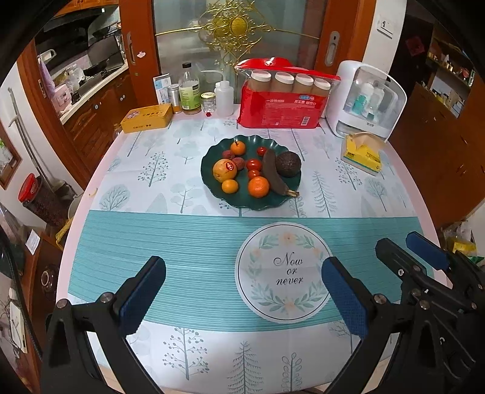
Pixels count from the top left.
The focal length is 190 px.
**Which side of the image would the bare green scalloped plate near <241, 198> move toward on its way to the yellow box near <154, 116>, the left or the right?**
left

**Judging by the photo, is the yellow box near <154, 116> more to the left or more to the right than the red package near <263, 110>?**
left

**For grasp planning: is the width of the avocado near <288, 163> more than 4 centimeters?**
yes

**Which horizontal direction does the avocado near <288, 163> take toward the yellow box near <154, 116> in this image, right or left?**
left

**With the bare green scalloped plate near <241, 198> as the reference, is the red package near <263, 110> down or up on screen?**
up

